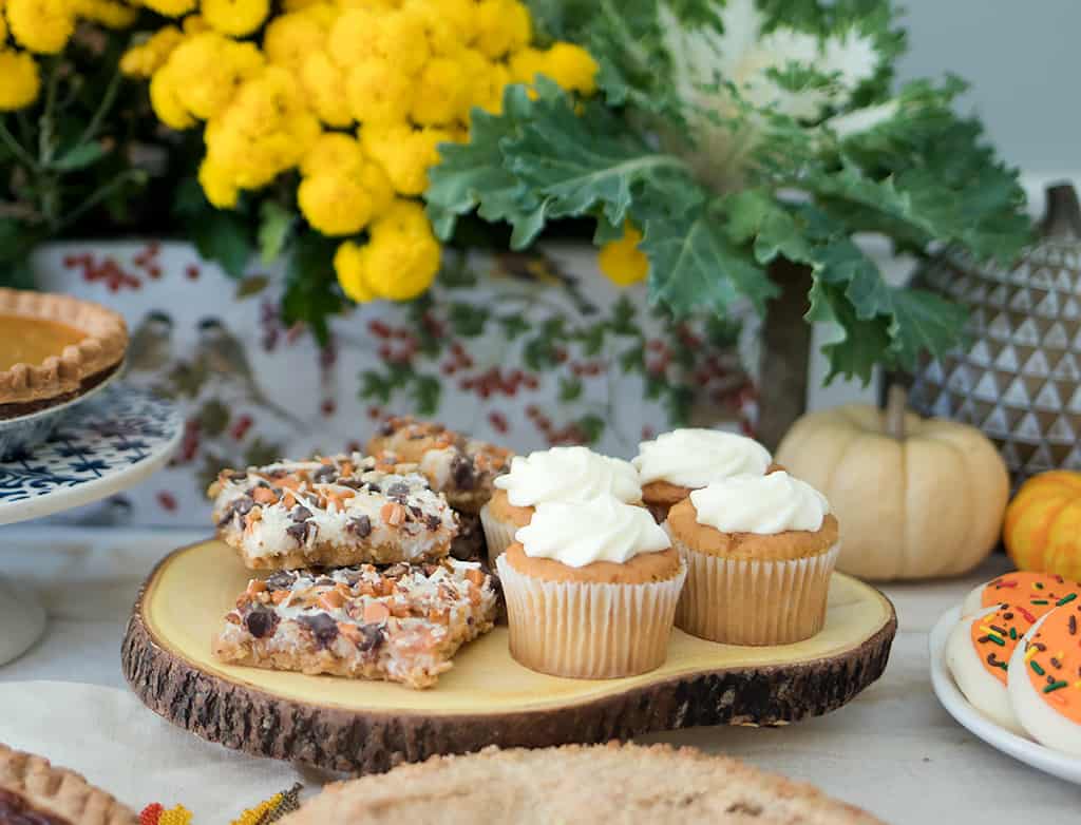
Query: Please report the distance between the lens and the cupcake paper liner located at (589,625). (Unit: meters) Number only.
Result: 0.673
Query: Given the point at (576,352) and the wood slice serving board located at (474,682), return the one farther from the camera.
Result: point at (576,352)
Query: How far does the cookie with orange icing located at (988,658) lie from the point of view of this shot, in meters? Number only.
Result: 0.696
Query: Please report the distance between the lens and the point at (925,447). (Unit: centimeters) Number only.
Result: 87.7
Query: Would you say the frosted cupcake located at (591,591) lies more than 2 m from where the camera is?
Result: nope
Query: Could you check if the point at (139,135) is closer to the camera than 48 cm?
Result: nope
